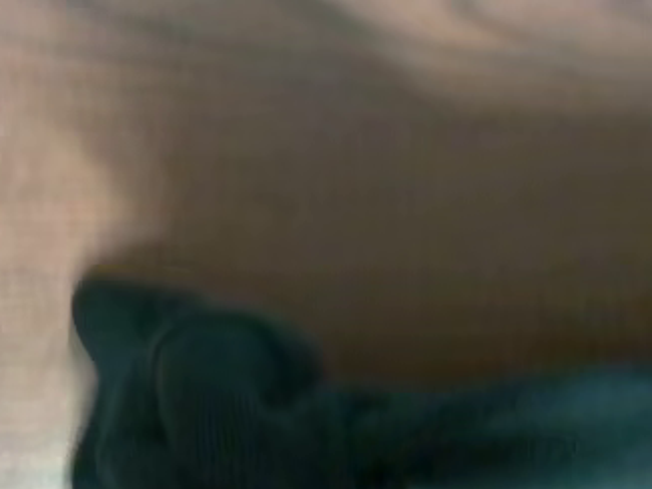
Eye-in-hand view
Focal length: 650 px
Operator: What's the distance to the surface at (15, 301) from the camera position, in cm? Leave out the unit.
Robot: 27.9
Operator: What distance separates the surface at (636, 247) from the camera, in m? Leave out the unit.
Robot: 0.357
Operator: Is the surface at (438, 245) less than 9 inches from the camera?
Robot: no
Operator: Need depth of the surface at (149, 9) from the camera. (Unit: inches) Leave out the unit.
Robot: 12.0
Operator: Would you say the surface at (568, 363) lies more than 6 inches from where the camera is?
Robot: yes
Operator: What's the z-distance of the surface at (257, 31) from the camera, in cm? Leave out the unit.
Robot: 31.6
